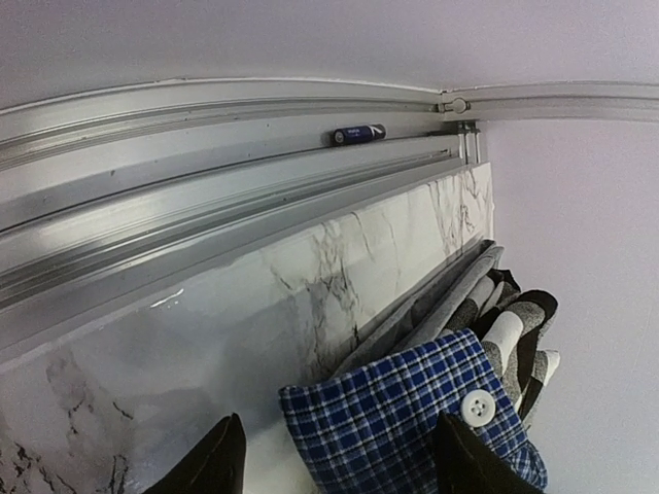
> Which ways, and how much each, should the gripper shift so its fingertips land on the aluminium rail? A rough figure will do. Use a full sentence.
Getting the fingertips onto the aluminium rail requires moving 45 mm to the left, 65 mm up and 49 mm forward.
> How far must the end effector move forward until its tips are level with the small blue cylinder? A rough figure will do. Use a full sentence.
The remaining forward travel before the fingers are even with the small blue cylinder is 148 mm.
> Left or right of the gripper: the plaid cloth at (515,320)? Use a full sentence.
Relative to my fingers, the plaid cloth is on my right.
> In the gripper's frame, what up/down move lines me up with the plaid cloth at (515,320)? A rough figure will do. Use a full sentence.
The up/down move of the end effector in its own frame that lines it up with the plaid cloth at (515,320) is 21 mm down.
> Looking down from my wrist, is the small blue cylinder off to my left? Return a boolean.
false
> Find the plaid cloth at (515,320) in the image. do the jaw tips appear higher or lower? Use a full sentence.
The jaw tips are lower in the image.
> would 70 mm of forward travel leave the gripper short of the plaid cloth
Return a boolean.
true
